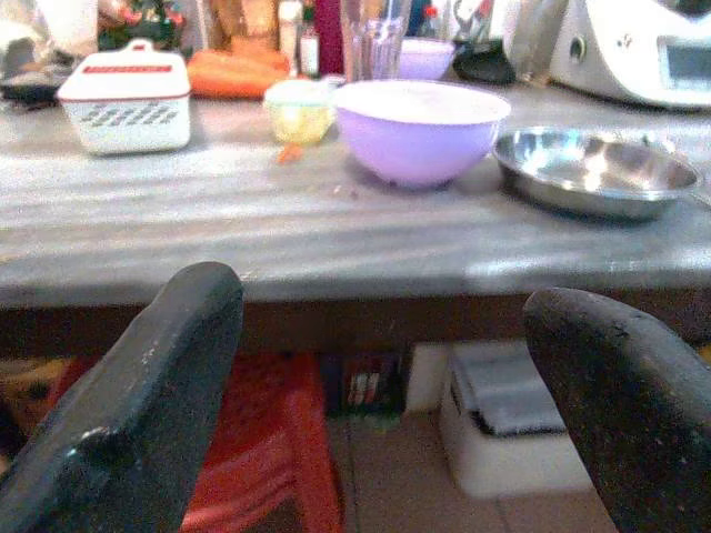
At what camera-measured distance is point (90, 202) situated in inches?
13.34

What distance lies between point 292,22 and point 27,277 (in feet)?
2.05

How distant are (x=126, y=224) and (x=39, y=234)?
0.172 ft

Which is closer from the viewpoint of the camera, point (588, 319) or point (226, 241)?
point (588, 319)

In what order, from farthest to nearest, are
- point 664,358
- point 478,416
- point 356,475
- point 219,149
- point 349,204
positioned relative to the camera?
point 356,475 > point 478,416 > point 219,149 > point 349,204 > point 664,358

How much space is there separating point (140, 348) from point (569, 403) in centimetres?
7.6

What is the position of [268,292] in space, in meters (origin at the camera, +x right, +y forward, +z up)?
(-0.056, 0.278, -0.015)

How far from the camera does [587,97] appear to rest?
29.53 inches

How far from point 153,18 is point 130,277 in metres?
0.56

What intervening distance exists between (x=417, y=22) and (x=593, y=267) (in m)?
0.65

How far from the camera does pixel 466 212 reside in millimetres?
353

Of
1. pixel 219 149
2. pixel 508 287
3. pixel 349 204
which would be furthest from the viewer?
pixel 219 149

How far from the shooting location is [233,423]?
50.0 cm

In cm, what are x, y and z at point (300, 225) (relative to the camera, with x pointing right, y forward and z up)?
(-4.2, 32.2, 3.0)

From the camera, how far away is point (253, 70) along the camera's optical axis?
63.2 centimetres

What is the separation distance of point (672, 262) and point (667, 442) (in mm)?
295

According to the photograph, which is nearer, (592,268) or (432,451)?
(592,268)

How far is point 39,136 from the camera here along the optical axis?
0.46 m

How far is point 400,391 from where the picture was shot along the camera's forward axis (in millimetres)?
1058

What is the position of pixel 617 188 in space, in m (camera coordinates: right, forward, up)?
(0.222, 0.391, 0.070)

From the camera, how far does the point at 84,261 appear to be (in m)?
0.27

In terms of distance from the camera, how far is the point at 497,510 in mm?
893

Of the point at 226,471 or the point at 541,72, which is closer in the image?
the point at 226,471
